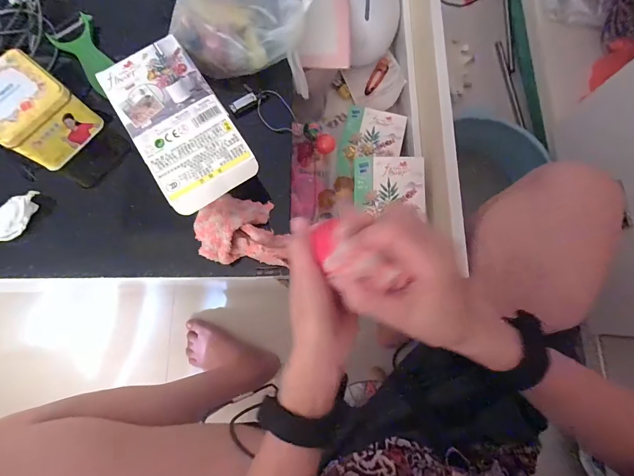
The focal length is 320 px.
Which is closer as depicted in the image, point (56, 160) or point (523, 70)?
point (56, 160)

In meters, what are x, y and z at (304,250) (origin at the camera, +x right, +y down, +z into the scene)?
(-0.011, 0.010, 0.269)

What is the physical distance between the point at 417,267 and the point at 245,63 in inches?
14.04

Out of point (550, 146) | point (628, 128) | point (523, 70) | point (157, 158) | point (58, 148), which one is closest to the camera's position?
point (157, 158)

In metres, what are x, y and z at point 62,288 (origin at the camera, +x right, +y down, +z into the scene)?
(-0.627, 0.125, 0.794)

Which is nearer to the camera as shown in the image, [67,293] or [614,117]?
[614,117]

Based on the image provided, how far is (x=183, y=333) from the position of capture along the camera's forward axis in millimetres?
700

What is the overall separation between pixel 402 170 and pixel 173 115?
30.0cm

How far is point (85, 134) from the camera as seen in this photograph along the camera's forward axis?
15.76 inches

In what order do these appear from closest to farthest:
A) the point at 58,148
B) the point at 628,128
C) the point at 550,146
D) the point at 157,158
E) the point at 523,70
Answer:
the point at 157,158, the point at 58,148, the point at 628,128, the point at 550,146, the point at 523,70

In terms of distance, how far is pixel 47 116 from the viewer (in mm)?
356

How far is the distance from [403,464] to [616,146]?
22.54 inches

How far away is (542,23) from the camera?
67.4cm

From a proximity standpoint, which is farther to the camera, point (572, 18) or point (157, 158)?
point (572, 18)

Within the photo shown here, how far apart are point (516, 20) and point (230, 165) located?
87.3 cm

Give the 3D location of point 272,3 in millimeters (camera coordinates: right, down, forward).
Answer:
(-59, -308, 424)

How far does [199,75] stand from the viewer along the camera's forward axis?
36.3 cm

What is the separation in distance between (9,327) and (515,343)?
1.042 meters

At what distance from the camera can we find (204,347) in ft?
2.164

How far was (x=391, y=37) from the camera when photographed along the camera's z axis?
56.8cm

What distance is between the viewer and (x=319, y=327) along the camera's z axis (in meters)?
0.256

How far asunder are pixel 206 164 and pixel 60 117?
0.189 meters

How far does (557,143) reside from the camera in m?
0.629
